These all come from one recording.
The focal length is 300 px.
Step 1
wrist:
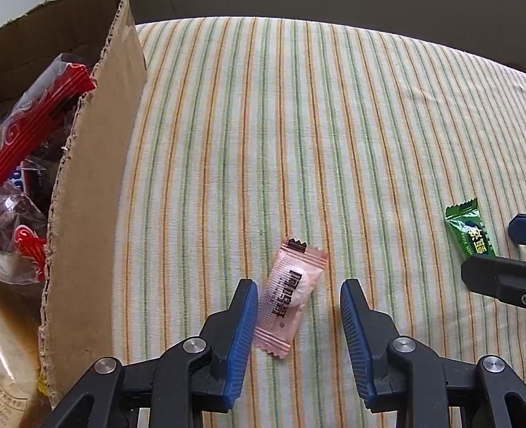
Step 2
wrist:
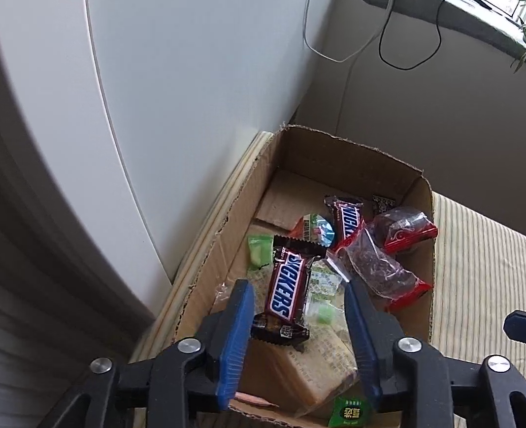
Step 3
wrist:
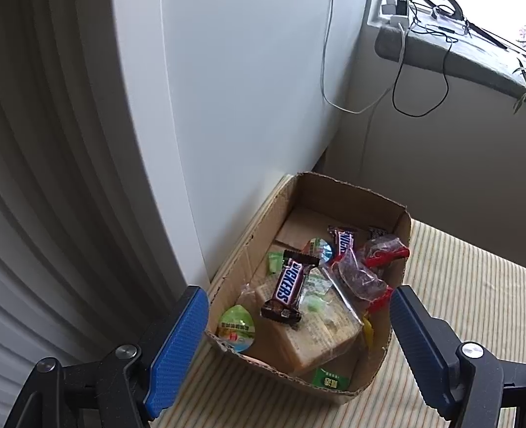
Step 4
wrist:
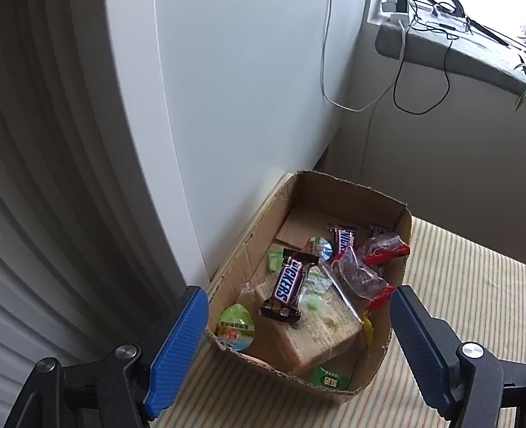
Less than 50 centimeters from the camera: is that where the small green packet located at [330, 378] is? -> yes
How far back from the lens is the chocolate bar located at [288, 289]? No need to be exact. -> ~30 centimeters
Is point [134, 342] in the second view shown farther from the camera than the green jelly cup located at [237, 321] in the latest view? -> no
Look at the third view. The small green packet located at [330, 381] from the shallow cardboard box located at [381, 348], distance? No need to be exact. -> ~6 centimeters
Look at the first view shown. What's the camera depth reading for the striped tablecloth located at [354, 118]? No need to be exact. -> ~16 centimeters
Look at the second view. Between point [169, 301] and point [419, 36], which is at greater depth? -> point [419, 36]
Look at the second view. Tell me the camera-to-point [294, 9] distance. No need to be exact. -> ~31 centimeters
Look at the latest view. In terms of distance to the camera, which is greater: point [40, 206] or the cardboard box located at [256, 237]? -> the cardboard box located at [256, 237]
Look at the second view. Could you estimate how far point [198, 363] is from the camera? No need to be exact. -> ~7 centimeters
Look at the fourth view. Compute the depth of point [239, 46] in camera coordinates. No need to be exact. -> ~25 centimeters
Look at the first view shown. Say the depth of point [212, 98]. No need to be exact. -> ~16 centimeters
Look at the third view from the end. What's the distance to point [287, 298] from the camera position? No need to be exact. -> ~20 centimeters
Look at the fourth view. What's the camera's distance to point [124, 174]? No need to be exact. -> ~21 centimeters
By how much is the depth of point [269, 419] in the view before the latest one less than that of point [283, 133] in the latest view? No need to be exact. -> 18 centimeters
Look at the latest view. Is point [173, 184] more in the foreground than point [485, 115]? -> yes
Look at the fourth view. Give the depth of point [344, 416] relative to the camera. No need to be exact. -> ~26 centimeters
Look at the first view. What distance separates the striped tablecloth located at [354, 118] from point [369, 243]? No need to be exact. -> ~7 centimeters
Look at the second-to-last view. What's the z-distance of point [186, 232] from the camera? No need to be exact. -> ~28 centimeters
